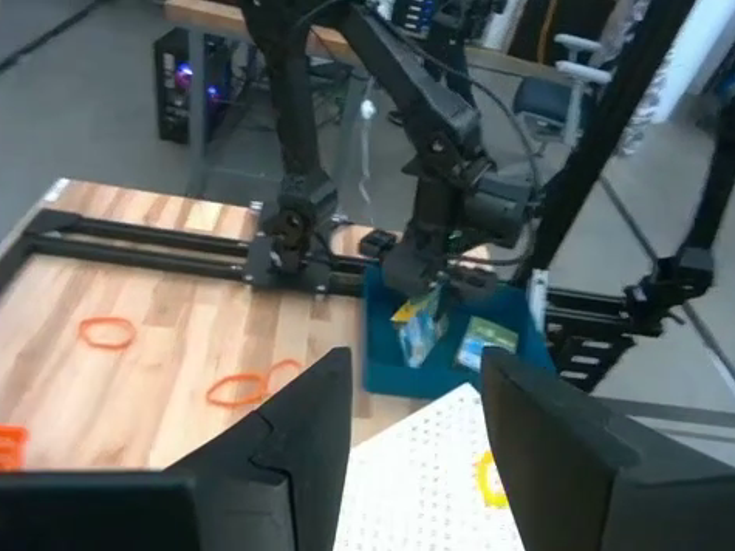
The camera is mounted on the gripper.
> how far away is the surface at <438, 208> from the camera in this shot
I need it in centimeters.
Roughly 56.8 centimeters.
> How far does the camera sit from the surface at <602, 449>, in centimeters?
The depth is 6.2 centimeters.
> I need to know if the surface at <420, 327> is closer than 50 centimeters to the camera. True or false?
False.
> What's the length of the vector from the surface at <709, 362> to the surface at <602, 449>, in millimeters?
approx 2614 millimeters
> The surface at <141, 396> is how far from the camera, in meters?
Somewhere near 0.588 meters.
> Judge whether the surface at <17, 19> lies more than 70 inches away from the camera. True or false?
True.
